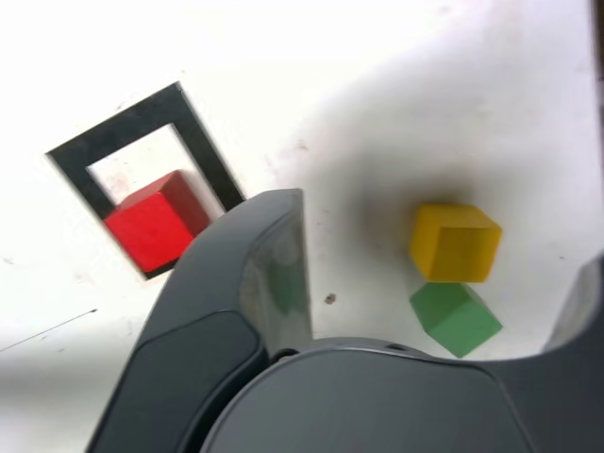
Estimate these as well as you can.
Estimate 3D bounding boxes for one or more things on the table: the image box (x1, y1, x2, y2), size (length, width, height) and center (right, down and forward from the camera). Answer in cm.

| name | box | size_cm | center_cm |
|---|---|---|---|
| red block | [105, 171, 210, 272] | [4.2, 4.2, 4.1] | [-8.7, -0.7, 22.8] |
| yellow block | [410, 204, 502, 282] | [4.2, 4.1, 4.0] | [9.8, 0.8, 24.7] |

